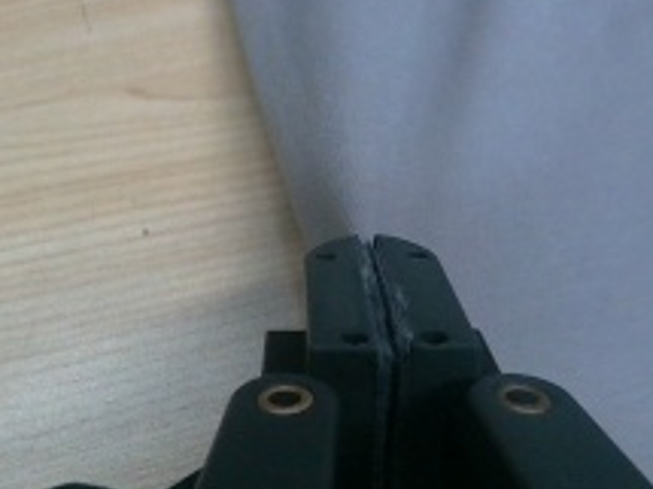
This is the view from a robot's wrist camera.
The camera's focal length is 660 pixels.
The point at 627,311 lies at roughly one hundred thirty-five millimetres from the camera.
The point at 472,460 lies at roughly seventy-two millimetres from the camera.
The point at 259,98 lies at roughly one hundred sixty-two millimetres from the camera.
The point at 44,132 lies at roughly one hundred fifty-one millimetres from the camera.
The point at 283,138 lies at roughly one hundred fifty-one millimetres from the camera.
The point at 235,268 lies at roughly one hundred thirty-eight millimetres from the camera.
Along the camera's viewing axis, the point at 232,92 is one hundred sixty-two millimetres out.
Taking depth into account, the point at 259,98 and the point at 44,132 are fifty-one millimetres apart.
